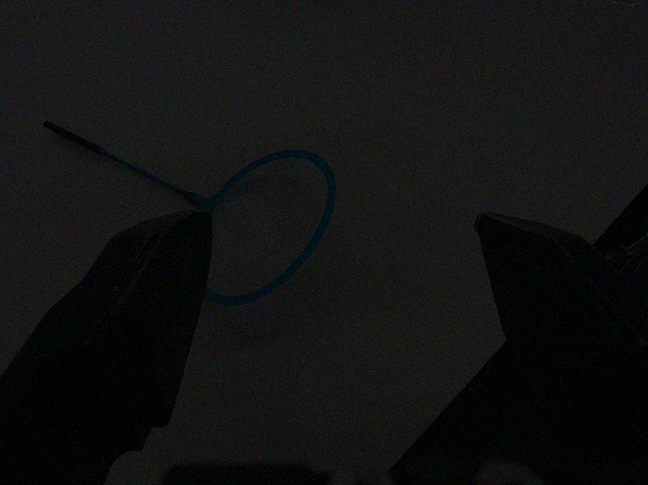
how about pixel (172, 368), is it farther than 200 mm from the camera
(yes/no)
No
